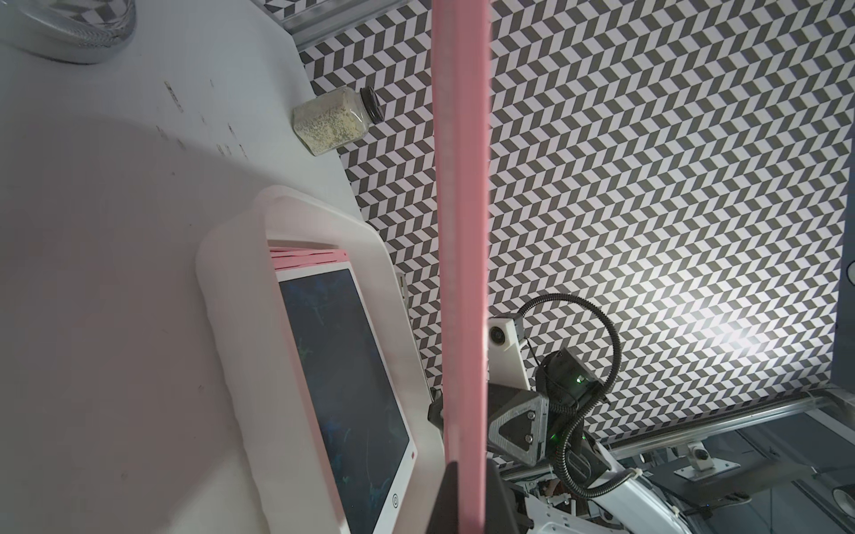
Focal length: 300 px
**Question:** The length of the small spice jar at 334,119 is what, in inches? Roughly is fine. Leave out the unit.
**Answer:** 5

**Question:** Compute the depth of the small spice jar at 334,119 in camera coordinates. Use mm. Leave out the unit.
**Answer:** 403

